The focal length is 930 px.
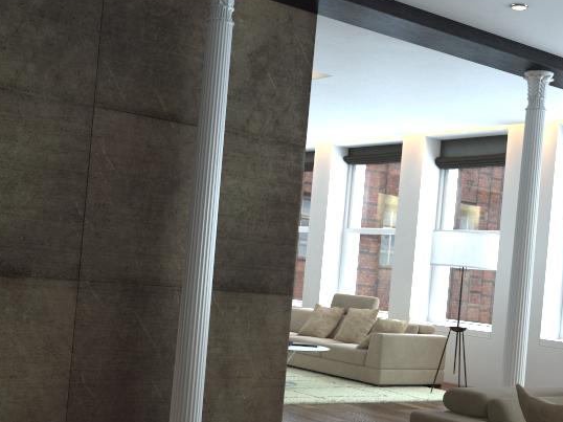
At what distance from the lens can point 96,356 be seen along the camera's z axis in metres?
5.41

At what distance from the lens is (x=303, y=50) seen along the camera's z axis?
6299mm

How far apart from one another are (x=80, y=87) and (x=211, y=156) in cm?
84

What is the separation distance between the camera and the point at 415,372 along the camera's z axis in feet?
32.9

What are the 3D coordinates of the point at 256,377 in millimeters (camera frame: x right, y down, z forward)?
(-162, 1097, 6068)

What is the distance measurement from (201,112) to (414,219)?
21.3 feet

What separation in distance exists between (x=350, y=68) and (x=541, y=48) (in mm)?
1858

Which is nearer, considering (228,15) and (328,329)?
(228,15)

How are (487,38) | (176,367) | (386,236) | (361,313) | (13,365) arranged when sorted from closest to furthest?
(13,365) < (176,367) < (487,38) < (361,313) < (386,236)

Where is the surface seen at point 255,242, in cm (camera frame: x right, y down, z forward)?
(-17, 21, 607)

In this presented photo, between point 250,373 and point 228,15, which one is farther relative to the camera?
point 250,373

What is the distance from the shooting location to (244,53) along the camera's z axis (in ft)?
19.7

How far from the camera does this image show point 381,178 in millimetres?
12816

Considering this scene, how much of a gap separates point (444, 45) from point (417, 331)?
14.3 ft

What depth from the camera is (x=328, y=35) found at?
724 cm

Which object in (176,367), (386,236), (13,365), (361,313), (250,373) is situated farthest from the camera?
(386,236)

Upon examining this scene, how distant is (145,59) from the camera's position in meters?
5.61

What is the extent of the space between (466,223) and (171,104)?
21.3 feet

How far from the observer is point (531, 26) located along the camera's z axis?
6.49 m

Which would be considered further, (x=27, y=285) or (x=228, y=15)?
(x=228, y=15)

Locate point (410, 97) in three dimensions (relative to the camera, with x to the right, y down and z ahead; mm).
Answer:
(1296, -1127, 9343)

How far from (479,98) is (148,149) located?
4474 mm

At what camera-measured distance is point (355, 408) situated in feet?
26.6
